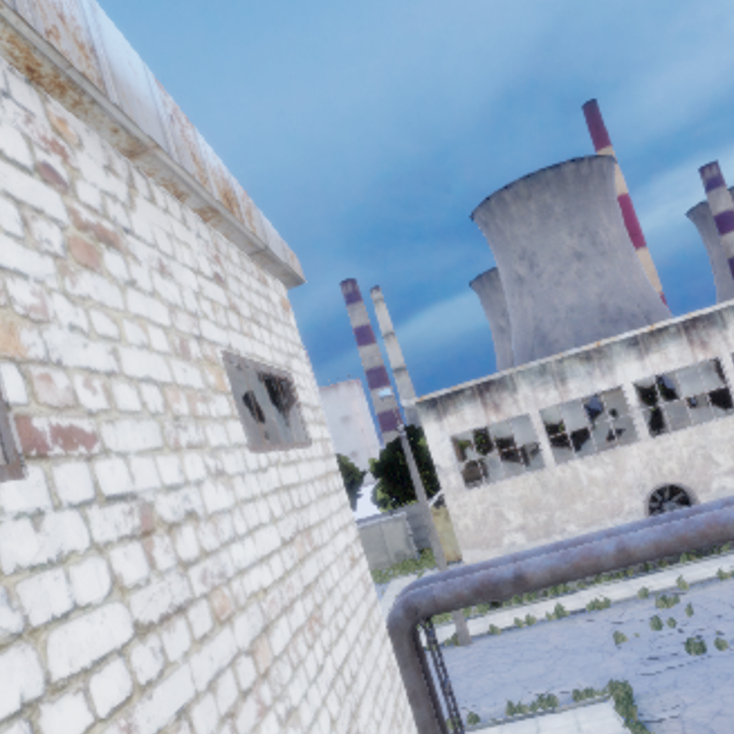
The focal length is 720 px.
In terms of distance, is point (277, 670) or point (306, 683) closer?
point (277, 670)

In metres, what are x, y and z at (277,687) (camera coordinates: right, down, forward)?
(-0.72, 2.54, 5.43)

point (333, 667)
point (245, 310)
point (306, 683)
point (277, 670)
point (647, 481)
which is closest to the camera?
point (277, 670)

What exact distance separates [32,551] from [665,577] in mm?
30601

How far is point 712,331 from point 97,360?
3195 centimetres

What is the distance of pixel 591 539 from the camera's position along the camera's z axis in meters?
14.1

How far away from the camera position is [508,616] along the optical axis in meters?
30.1

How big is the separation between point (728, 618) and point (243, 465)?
2171 centimetres

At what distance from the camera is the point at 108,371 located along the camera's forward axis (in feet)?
14.5

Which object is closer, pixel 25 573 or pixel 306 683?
pixel 25 573

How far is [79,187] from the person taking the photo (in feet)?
16.1

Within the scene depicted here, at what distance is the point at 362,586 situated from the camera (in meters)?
9.81

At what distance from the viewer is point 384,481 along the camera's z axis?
55.4 m

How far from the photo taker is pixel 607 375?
106 ft

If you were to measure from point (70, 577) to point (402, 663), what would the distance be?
36.8 ft

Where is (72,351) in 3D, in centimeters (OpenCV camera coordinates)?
(-170, -8, 405)

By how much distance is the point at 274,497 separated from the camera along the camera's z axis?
7.06 metres

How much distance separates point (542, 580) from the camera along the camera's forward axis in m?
13.1

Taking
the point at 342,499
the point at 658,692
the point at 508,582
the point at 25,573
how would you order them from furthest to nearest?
the point at 658,692 > the point at 508,582 > the point at 342,499 > the point at 25,573

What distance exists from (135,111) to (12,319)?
108 inches

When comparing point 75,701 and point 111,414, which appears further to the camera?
point 111,414

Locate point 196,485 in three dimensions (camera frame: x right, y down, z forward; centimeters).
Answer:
(-127, 89, 518)

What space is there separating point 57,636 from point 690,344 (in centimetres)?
3258
